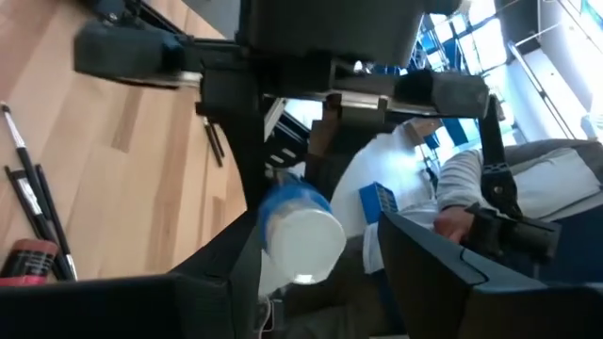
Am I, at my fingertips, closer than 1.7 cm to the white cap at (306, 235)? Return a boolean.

false

